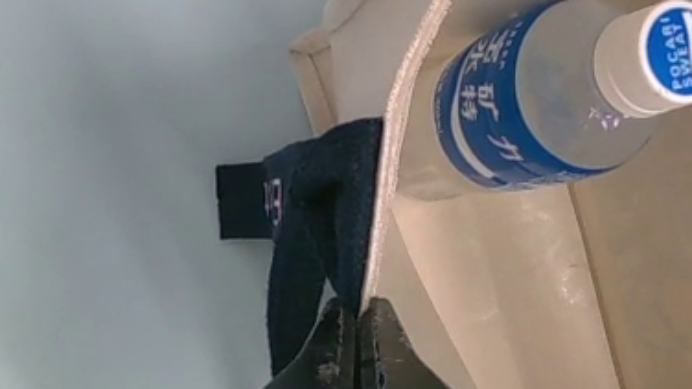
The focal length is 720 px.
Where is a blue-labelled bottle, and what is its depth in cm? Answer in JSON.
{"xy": [558, 93], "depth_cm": 22.8}
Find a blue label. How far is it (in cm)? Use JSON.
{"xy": [681, 37], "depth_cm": 20.6}
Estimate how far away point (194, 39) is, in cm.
36.8
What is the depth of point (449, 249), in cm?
38.3
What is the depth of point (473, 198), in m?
0.388
